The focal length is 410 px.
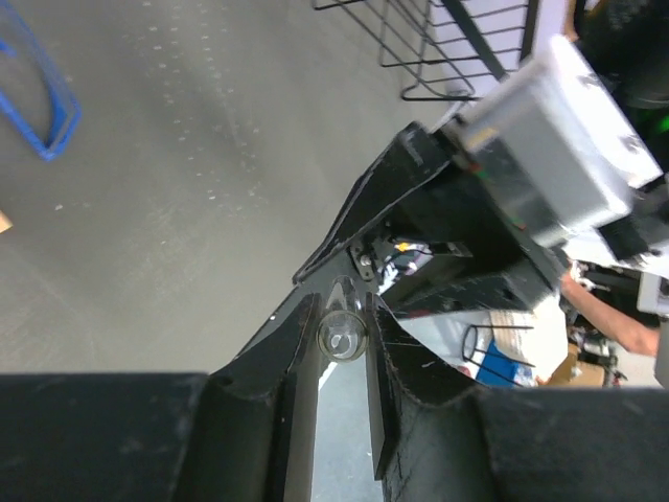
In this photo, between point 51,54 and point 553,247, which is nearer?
point 553,247

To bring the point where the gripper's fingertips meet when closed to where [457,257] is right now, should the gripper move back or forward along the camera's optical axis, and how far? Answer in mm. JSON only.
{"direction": "forward", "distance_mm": 63}

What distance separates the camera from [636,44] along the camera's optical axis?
0.147 m

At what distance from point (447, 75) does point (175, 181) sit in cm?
49.3

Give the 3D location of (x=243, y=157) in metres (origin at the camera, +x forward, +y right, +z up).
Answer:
(0.356, -0.085, 0.082)

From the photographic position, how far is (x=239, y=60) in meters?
0.340

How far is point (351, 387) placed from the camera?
1.751 ft

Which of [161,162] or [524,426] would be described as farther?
[161,162]

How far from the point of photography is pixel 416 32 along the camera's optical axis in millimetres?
553

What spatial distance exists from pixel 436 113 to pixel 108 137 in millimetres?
501

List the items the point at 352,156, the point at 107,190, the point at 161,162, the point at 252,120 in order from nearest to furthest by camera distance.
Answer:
the point at 107,190 < the point at 161,162 < the point at 252,120 < the point at 352,156

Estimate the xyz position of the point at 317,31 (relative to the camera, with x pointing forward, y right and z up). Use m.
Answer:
(0.409, -0.023, 0.221)

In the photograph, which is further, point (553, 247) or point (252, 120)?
point (252, 120)

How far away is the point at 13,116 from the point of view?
221 millimetres

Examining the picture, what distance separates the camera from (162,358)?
0.319 meters

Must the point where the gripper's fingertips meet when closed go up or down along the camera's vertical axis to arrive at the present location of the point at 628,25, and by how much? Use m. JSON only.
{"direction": "up", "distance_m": 0.101}

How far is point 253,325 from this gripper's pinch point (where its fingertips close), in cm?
26.1

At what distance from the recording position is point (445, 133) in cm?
16.4

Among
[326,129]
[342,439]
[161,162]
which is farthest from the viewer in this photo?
[342,439]

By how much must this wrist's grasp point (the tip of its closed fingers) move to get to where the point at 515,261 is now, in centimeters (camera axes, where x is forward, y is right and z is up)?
(2.1, 7.2, 1.5)

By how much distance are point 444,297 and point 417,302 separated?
0.015 meters

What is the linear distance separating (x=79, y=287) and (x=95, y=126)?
0.105 m

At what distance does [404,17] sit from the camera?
0.522 metres

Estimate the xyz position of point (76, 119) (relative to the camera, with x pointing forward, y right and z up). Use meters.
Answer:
(0.250, -0.163, 0.082)

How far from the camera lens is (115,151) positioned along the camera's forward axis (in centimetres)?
27.2

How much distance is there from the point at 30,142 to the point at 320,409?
0.389 meters

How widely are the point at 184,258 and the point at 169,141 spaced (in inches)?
3.55
